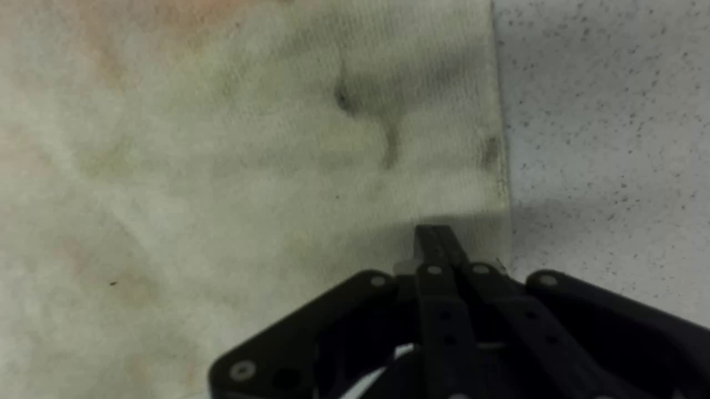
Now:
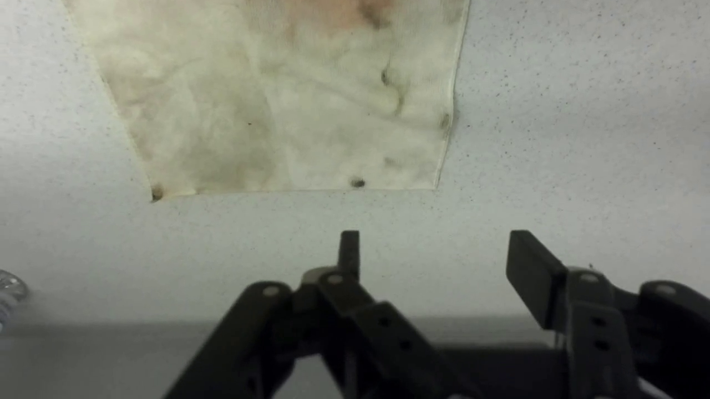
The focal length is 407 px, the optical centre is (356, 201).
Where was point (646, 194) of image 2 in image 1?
out of view
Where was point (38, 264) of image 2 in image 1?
out of view
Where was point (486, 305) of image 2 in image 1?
out of view
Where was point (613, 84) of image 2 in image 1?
out of view
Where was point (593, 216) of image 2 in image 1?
out of view
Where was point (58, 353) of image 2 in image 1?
out of view
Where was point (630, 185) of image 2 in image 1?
out of view
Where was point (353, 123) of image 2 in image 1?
hidden
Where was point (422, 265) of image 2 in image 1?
out of view
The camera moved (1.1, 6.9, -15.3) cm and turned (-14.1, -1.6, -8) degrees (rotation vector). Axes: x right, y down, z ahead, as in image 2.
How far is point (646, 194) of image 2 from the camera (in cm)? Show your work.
Same point in image 1: out of view, so can't triangulate
Depth by eye ≈ 43.5 cm
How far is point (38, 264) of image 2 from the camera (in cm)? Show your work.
Same point in image 1: out of view, so can't triangulate
Depth by eye ≈ 52.8 cm
